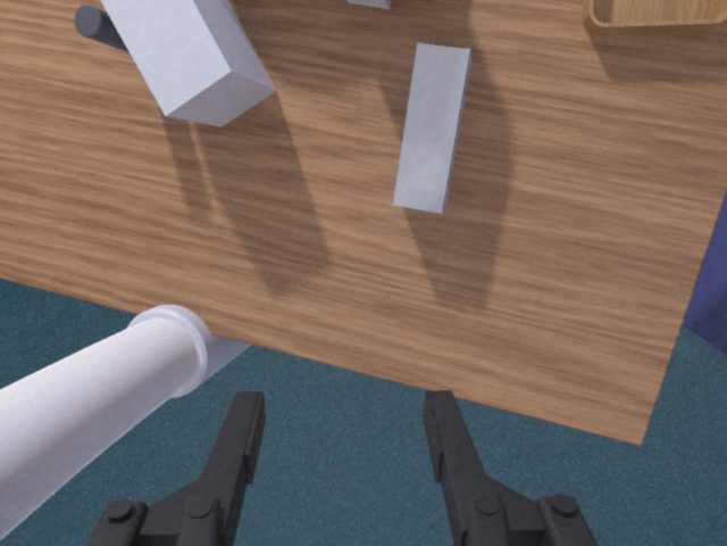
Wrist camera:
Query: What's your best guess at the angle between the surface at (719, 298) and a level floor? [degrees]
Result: 90
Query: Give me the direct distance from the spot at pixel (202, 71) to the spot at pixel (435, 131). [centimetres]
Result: 17
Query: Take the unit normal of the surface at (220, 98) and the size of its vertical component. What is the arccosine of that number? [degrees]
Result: 90
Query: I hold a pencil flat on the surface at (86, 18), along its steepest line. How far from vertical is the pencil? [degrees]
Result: 90
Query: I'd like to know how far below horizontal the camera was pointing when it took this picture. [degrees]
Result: 75
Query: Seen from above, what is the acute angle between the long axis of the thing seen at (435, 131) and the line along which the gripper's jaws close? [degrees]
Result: 82
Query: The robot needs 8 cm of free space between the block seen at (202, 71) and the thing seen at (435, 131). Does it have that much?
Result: yes
